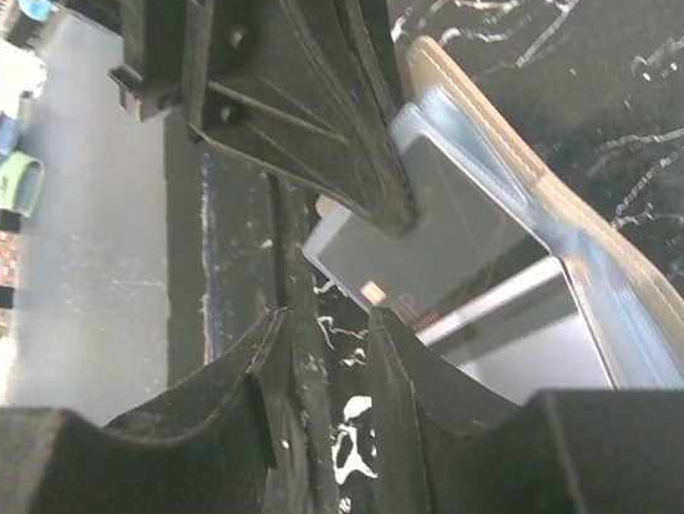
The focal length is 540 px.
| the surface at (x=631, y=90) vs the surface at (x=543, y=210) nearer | surface at (x=543, y=210) |
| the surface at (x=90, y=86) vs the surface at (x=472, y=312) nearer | surface at (x=472, y=312) |
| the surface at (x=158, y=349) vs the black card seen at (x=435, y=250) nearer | black card seen at (x=435, y=250) |
